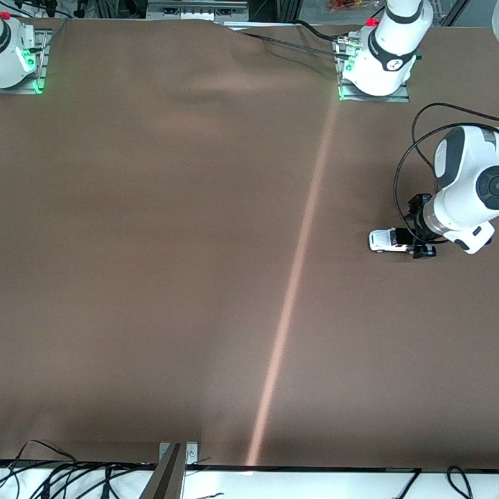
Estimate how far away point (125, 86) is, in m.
1.251
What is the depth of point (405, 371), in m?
1.014
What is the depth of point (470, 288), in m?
1.074
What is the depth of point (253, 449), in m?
0.965
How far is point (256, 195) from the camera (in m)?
1.154
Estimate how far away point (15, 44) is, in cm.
117.8
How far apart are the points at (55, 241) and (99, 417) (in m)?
0.426
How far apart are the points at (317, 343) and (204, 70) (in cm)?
78.6
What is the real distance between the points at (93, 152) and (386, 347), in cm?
86.2
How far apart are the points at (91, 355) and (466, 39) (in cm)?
136.0
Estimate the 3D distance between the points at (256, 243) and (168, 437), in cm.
49.0
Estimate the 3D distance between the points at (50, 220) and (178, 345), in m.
0.447
